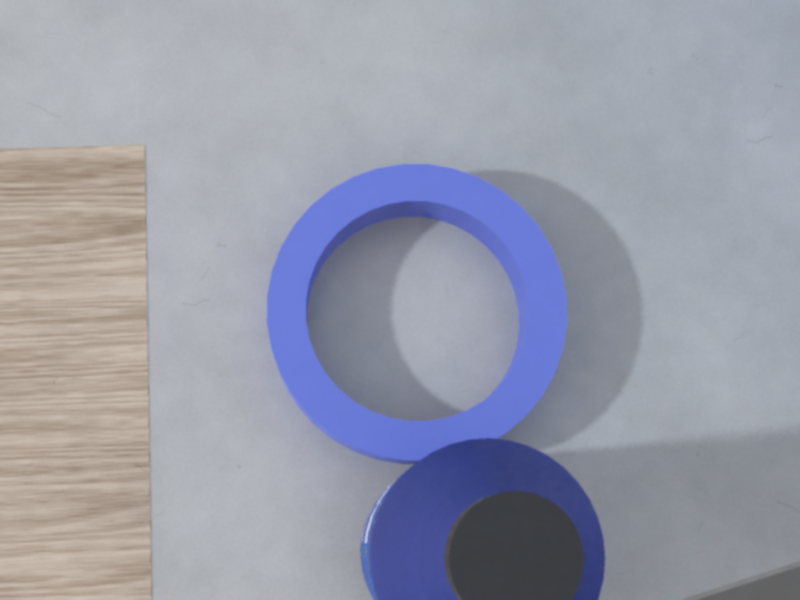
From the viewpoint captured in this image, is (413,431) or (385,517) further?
(413,431)

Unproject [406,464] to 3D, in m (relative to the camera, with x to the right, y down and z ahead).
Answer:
(0.002, 0.058, 0.478)

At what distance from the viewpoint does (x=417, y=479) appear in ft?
1.147

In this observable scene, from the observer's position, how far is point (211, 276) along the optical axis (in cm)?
48.6

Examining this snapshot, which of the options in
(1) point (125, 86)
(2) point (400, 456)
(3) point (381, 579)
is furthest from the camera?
(1) point (125, 86)

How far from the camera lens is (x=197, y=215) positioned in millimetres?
489

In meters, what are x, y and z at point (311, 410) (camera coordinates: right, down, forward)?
(-0.030, 0.037, 0.456)

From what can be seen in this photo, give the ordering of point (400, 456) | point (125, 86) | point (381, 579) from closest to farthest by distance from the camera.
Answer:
point (381, 579), point (400, 456), point (125, 86)

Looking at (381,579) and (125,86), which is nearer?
(381,579)

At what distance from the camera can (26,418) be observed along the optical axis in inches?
18.64

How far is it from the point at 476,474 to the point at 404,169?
161mm

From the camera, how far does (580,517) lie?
1.128ft

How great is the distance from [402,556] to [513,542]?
0.045 meters

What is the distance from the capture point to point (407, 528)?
13.36 inches

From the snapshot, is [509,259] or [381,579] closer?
[381,579]

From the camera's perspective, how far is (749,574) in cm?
47.8

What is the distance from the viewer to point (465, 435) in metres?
0.457

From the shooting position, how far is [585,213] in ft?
1.631

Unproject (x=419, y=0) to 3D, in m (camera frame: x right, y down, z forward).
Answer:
(0.007, -0.111, 0.508)

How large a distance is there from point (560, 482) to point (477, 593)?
57 mm

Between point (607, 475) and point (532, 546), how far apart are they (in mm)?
184

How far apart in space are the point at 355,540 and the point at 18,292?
0.482 ft

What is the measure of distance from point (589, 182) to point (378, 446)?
0.127 meters
